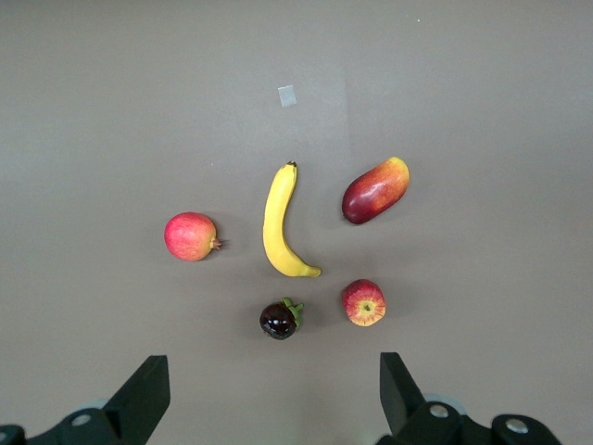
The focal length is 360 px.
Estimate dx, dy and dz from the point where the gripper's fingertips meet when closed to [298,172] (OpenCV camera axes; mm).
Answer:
(9, -149, 417)

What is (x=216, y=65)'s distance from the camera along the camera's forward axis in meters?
0.56

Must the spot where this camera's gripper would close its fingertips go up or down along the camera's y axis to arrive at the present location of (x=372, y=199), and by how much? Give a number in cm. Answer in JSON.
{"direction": "up", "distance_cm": 10.1}

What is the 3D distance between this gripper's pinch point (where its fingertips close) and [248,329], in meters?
0.48

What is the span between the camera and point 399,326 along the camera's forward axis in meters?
0.61

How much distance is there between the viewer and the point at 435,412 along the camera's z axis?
4.09 inches

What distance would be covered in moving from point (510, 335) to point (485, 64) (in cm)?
44.5

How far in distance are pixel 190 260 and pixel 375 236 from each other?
30.1 cm

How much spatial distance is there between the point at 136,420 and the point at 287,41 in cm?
55.5

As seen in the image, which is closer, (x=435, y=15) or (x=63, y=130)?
(x=435, y=15)

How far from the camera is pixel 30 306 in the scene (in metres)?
0.63

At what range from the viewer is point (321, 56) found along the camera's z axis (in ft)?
1.81

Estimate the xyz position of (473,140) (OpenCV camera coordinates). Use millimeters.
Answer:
(274, -136, 563)

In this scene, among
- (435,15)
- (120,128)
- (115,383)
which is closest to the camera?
(435,15)

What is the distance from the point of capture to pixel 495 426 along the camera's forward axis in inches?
3.91

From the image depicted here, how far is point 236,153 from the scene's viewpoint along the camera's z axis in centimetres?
58.0

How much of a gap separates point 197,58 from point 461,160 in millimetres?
446

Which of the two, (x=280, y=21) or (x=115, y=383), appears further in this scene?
(x=115, y=383)

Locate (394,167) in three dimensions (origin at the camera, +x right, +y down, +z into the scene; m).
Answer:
(0.140, -0.087, 0.528)

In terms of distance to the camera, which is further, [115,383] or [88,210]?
[115,383]

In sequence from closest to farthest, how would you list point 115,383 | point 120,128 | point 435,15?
point 435,15 < point 120,128 < point 115,383

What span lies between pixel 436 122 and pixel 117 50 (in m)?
0.52

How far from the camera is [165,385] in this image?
0.15 m

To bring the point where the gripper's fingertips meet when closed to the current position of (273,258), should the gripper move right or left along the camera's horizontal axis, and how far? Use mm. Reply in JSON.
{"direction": "left", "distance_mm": 30}

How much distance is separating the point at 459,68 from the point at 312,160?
0.868ft

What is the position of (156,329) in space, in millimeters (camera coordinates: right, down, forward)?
(-254, 182, 633)

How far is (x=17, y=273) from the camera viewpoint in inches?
24.58
